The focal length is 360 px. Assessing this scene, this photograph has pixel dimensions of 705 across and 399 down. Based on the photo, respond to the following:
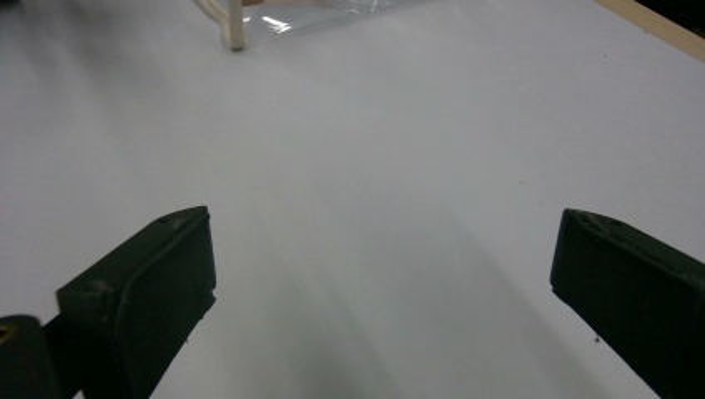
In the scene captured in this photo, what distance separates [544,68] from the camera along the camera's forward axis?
0.913 feet

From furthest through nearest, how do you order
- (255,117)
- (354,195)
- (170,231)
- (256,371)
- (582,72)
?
(582,72), (255,117), (354,195), (256,371), (170,231)

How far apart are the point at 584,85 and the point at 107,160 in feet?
1.069

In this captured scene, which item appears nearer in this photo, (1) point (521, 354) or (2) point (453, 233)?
(1) point (521, 354)

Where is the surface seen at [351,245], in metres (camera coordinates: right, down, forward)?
(0.000, 0.023, 0.182)

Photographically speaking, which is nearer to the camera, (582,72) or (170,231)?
(170,231)

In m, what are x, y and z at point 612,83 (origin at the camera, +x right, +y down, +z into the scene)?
(0.201, -0.089, 0.275)

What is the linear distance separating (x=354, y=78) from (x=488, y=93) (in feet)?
0.312

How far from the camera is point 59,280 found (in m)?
0.160

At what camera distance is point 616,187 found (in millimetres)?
218

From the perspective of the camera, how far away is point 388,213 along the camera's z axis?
194 mm

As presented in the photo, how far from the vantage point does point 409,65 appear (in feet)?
0.877

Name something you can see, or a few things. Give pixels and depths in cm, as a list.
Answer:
- bag (231, 25): 24.2 cm

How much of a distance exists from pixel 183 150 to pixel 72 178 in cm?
5.7

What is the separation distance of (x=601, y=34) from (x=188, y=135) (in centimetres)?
34.8

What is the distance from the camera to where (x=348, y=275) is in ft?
0.568

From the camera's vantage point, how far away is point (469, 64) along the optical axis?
274 mm

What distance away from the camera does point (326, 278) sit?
17.2cm
